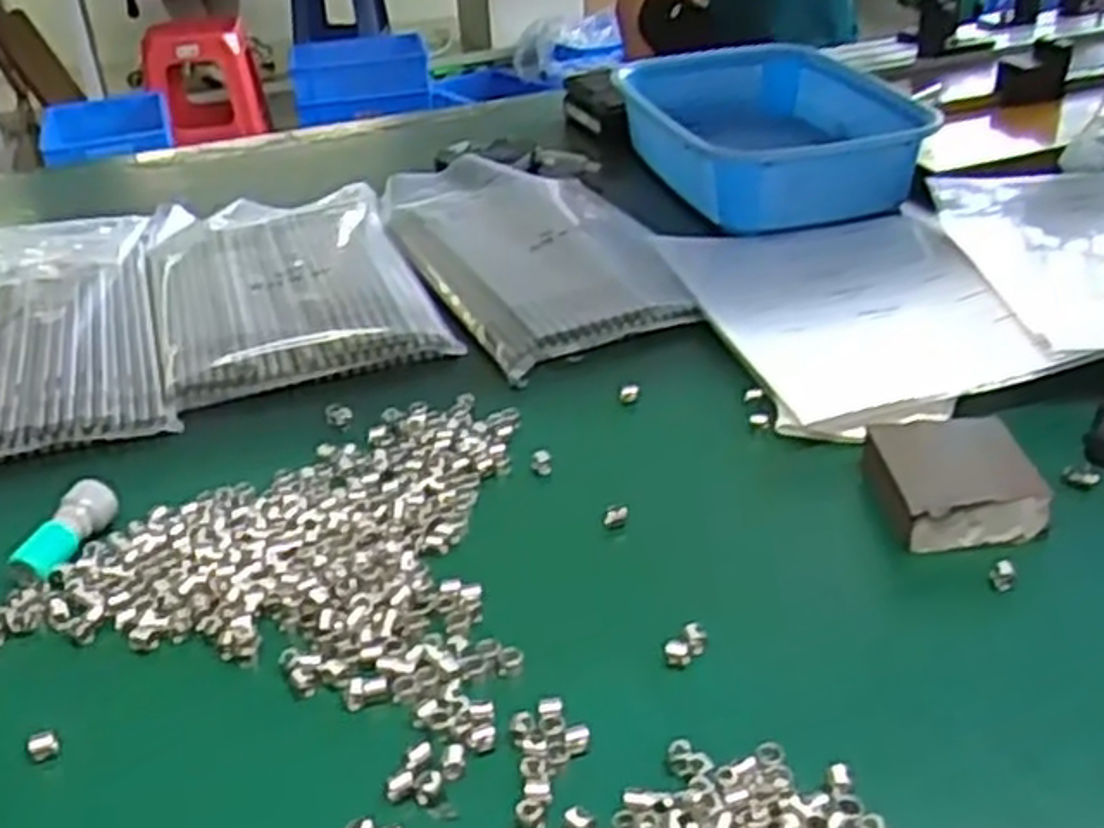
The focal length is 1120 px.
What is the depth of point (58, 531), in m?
0.545
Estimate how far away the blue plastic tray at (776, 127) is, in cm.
96.8
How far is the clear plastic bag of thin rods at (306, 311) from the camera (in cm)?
82.0
